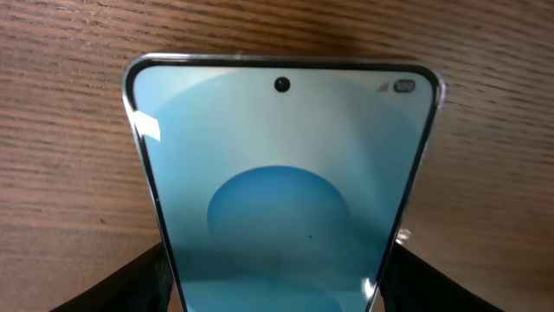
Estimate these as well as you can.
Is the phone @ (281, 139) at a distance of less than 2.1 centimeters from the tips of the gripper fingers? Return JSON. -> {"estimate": false}
